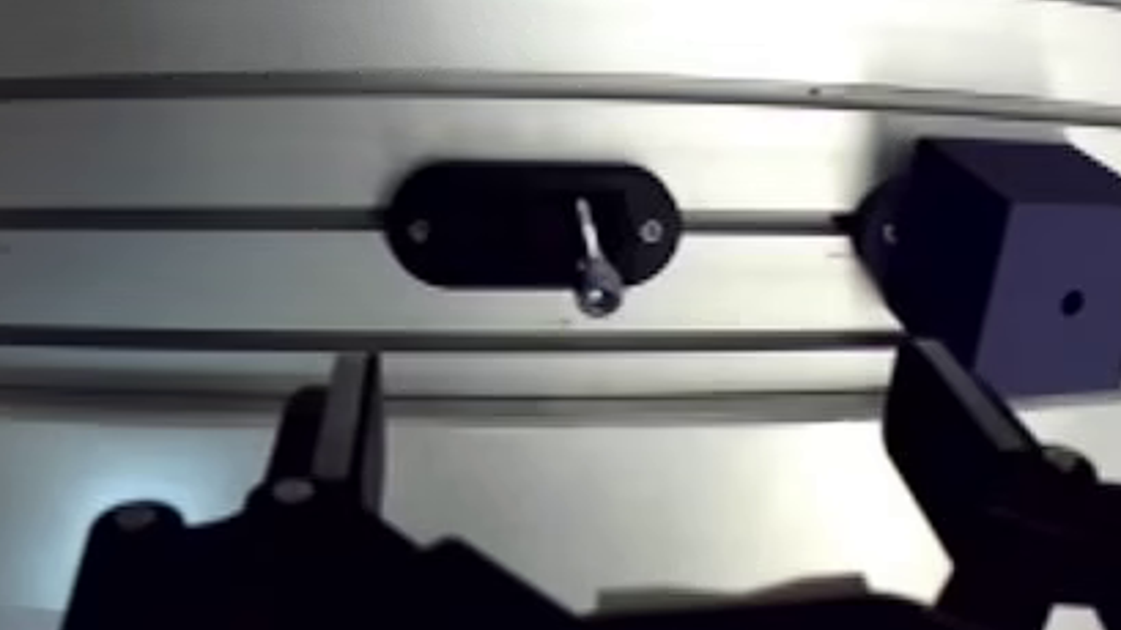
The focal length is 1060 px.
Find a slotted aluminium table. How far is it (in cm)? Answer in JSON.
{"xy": [396, 6], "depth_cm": 34.7}
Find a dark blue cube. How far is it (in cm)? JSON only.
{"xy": [1040, 264], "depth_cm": 31.6}
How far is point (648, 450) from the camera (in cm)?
41.2
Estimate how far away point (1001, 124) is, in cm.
36.9
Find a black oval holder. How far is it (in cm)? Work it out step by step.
Location: (475, 223)
Edges: (384, 234), (677, 241)
Span in pixels = sqrt((677 - 384)^2 + (241 - 234)^2) = 293 px
True span: about 10.4 cm
Depth = focal length * true span / span in pixels = 1060 * 10.4 / 293 = 37.6 cm
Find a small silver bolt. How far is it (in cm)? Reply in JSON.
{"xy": [596, 256], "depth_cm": 34.4}
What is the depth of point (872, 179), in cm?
37.7
